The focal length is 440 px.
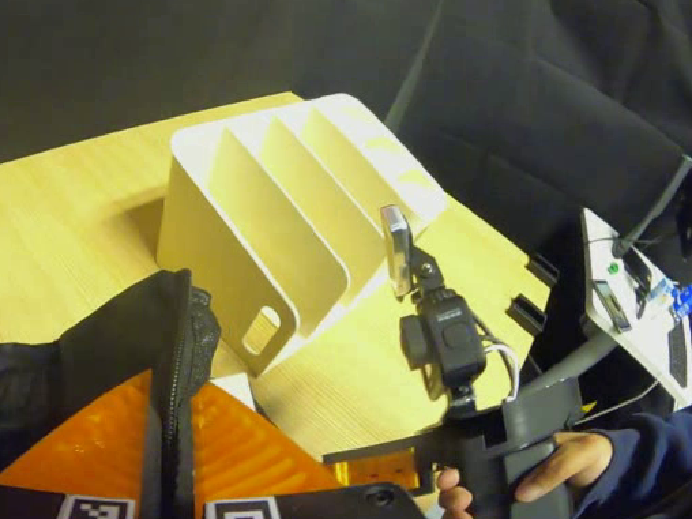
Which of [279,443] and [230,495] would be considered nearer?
[230,495]

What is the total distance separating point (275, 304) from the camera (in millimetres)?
417

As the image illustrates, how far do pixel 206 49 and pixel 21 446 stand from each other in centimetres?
70.8

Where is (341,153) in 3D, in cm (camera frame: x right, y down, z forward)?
(-0.1, -17.0, 61.8)

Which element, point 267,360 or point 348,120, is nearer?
point 267,360

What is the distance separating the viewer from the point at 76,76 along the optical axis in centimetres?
47.0

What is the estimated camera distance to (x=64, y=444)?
0.081m

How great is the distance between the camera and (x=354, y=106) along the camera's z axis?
651 mm

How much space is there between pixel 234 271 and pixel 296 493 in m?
0.378

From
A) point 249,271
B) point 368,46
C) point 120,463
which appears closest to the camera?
point 120,463

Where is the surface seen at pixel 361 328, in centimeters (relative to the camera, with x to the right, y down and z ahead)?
(2.7, 11.0, 61.8)

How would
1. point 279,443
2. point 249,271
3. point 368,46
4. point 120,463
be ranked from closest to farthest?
point 120,463 < point 279,443 < point 249,271 < point 368,46

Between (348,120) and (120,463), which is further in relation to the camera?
(348,120)

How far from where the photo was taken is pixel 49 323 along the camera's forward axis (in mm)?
401

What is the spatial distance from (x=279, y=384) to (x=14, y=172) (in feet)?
1.728

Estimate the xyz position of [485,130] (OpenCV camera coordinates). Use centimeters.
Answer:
(46.0, -40.9, 124.9)

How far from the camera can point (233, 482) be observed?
0.281 ft

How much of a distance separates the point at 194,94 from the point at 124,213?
32.8cm

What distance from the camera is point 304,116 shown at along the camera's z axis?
1.970ft

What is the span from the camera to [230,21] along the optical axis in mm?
616

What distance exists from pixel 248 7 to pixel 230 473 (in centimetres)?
75.9

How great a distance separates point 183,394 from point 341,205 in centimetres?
42.9

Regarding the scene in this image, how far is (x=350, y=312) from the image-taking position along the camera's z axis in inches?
24.73
